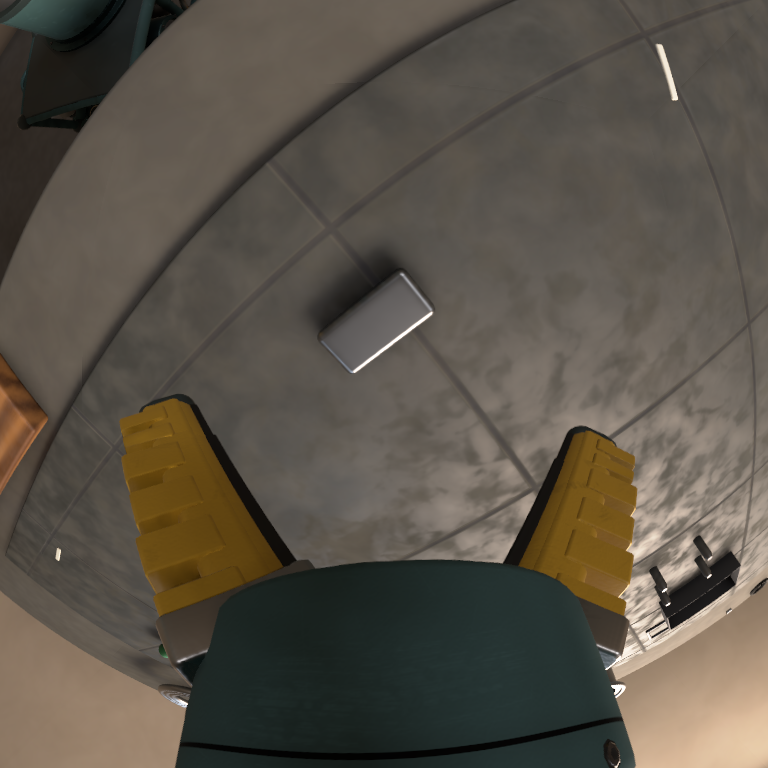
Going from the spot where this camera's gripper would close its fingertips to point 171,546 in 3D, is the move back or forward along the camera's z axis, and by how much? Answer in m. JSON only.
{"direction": "back", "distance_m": 0.060}

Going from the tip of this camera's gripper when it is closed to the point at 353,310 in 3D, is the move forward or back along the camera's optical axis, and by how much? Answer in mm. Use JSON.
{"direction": "forward", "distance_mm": 135}

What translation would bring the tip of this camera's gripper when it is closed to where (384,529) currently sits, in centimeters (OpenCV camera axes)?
(0.0, 12.6, 25.6)

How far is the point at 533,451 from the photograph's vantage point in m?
0.331

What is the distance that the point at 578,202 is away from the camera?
229mm

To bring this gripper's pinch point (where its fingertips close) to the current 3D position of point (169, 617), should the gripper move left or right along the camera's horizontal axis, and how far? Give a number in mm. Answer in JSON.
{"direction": "left", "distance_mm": 32}

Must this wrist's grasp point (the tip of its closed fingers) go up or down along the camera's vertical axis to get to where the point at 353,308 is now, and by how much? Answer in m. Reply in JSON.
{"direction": "up", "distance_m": 0.072}

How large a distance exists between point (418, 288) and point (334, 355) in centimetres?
7.4

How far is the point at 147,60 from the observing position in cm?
16.9

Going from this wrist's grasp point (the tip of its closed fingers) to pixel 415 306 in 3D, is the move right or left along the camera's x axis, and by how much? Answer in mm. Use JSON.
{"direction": "right", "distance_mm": 21}

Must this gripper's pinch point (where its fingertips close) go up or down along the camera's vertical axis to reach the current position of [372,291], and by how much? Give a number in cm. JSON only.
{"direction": "up", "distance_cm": 8.2}

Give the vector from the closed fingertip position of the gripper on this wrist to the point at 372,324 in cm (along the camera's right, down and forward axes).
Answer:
(-0.8, -6.2, 14.0)

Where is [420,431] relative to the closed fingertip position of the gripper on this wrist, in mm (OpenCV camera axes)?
(30, 18, 199)

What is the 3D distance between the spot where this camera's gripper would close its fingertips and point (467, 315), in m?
0.179

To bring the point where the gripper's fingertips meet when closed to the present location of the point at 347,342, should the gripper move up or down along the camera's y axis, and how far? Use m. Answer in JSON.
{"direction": "up", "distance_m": 0.050}

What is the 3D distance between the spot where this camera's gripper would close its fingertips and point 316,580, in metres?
0.075

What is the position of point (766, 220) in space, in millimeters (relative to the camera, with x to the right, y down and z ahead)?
(380, -163, 220)

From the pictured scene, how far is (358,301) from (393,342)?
1.46 inches

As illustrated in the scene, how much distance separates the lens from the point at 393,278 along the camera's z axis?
242mm
